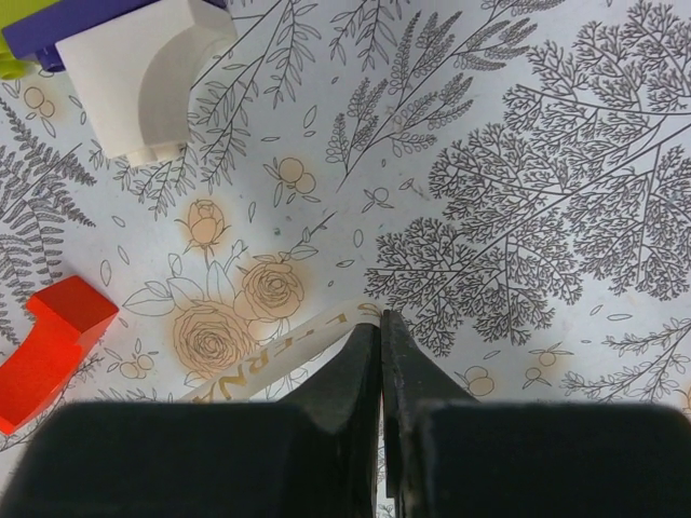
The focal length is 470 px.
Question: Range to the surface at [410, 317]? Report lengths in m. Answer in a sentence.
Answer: From the lens, the surface at [410, 317] is about 0.194 meters away.

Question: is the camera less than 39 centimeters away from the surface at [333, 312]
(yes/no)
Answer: yes

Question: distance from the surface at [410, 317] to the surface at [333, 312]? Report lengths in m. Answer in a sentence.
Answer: Taking depth into account, the surface at [410, 317] and the surface at [333, 312] are 0.033 meters apart.

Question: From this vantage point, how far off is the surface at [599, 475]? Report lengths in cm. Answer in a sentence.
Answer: Measured from the camera, the surface at [599, 475] is 2.9 centimeters away.

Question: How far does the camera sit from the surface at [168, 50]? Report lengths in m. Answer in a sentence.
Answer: The z-distance from the camera to the surface at [168, 50] is 0.153 meters.

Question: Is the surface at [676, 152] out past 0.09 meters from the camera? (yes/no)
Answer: yes

